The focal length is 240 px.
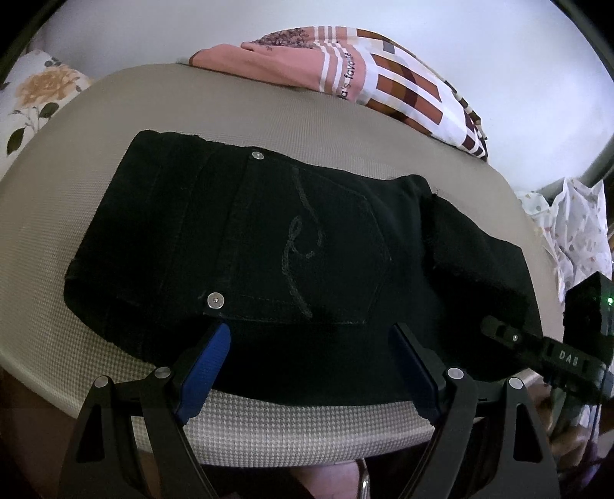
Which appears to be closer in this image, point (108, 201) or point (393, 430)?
point (108, 201)

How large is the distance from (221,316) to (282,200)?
0.091m

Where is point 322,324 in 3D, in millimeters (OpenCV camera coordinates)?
(10, 41, 148)

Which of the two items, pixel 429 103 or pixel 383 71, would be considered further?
pixel 429 103

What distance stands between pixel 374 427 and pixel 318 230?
151mm

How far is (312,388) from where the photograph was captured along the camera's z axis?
13.4 cm

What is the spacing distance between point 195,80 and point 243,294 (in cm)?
40.8

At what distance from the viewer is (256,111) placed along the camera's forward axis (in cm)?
27.6

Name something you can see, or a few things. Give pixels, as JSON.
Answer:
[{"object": "floral pillow", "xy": [34, 99]}]

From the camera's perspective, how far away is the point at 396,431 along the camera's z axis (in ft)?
0.447

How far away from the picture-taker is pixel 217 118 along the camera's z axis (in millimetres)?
249

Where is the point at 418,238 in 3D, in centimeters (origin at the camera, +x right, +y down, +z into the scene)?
(10.6, -2.0, 20.8)

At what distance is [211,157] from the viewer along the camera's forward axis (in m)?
0.156

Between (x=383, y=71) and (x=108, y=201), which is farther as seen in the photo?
(x=383, y=71)

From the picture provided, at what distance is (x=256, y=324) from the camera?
0.439 ft

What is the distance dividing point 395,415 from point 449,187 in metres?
0.344

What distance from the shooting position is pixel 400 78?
1.068 feet

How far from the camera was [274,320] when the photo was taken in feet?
0.454
